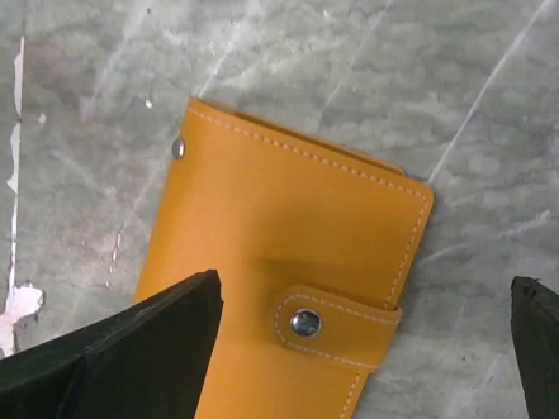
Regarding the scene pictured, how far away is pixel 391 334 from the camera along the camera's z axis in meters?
0.177

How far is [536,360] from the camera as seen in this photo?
11.4cm

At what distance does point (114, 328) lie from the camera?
0.355ft

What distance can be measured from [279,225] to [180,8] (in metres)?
0.074

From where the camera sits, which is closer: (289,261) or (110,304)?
(289,261)

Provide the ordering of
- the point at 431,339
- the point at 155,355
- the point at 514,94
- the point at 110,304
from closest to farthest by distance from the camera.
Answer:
the point at 155,355, the point at 514,94, the point at 431,339, the point at 110,304

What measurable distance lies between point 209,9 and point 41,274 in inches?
4.28

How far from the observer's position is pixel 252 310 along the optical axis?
0.180 meters

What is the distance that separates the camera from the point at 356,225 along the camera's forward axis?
0.170m

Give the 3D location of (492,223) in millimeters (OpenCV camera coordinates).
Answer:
(69, 4, 170)

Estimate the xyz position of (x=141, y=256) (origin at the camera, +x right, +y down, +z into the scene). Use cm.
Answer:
(-4.6, 1.6, 19.9)

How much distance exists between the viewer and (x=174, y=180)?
18.0 cm

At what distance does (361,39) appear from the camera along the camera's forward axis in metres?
0.169

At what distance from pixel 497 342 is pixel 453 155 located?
0.217 feet

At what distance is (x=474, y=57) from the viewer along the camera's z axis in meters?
0.162

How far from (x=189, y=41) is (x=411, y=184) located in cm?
8.3

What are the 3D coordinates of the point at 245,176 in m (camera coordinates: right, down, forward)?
(-0.010, -0.010, 0.172)

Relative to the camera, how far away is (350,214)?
6.68 inches

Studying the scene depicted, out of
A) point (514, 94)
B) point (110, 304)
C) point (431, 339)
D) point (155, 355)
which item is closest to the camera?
point (155, 355)

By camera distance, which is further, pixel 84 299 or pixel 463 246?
pixel 84 299

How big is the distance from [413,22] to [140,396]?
0.127 m

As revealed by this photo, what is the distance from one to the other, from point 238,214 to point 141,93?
2.03 inches

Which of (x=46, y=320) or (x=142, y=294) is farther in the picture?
(x=46, y=320)
